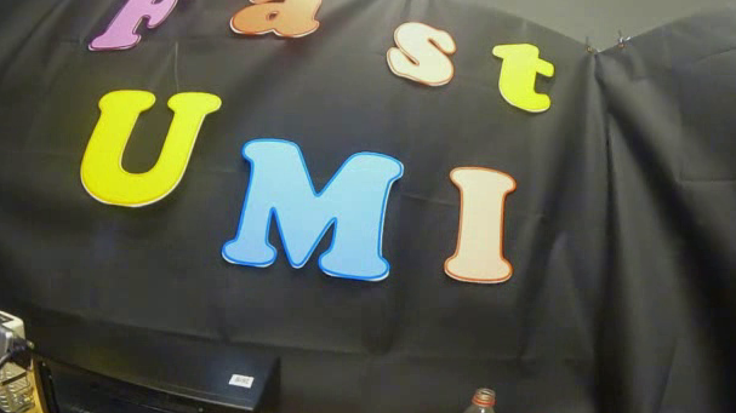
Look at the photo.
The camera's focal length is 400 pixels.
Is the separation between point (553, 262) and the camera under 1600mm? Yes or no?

yes

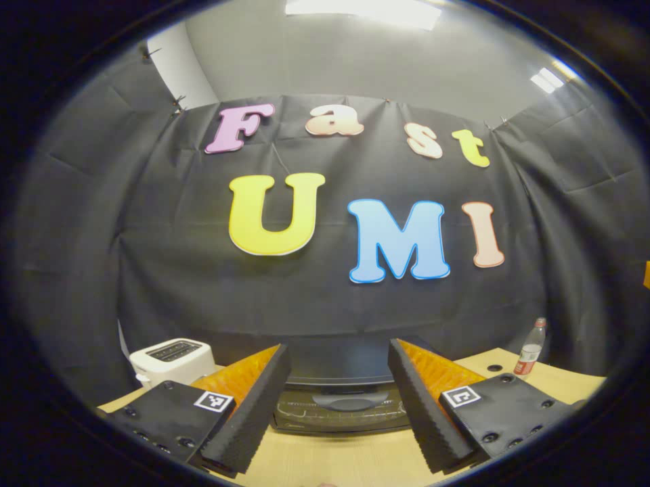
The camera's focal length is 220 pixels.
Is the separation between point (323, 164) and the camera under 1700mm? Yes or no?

yes

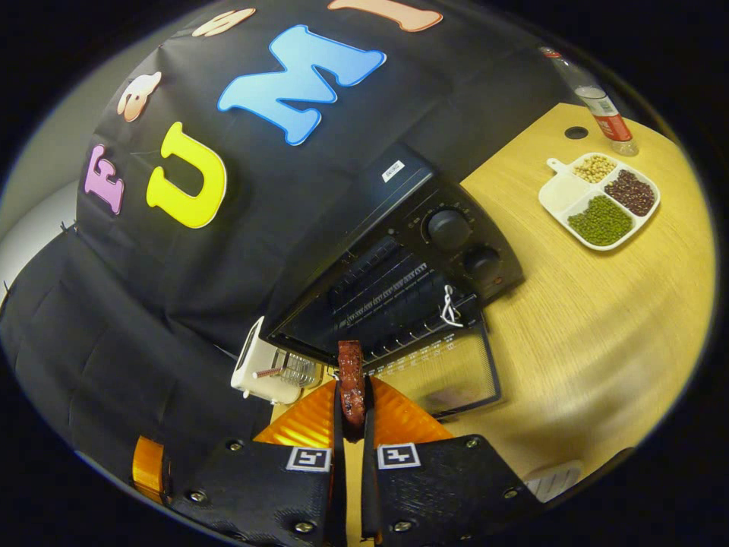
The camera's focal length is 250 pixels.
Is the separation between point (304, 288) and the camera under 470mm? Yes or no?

yes

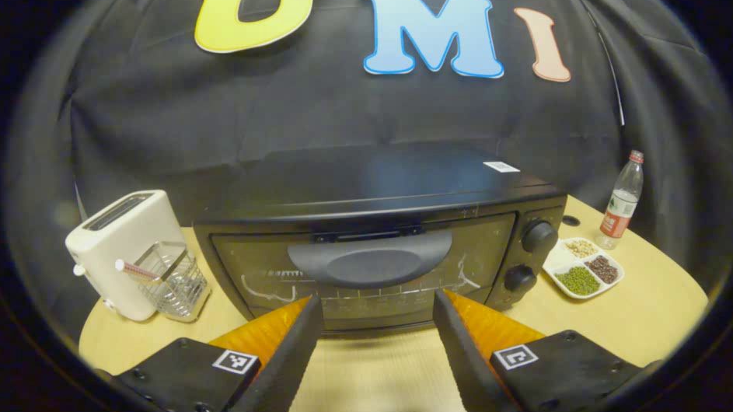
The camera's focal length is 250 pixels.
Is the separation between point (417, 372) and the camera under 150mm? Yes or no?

no

